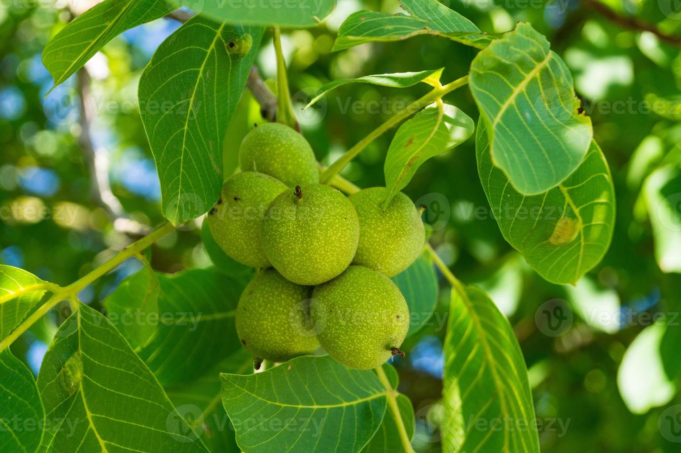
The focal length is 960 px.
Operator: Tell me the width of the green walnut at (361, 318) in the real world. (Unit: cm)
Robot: Around 4.2cm across.
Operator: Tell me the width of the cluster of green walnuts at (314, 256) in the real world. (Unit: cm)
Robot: Around 9.2cm across.
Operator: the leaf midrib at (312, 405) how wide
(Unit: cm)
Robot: Close to 0.2cm.
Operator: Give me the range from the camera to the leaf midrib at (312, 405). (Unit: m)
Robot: The camera is 0.433m from the leaf midrib at (312, 405).
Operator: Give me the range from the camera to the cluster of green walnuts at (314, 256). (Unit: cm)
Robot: Maybe 40.8cm.
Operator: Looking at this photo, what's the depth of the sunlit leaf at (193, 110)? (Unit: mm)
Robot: 428mm, roughly.
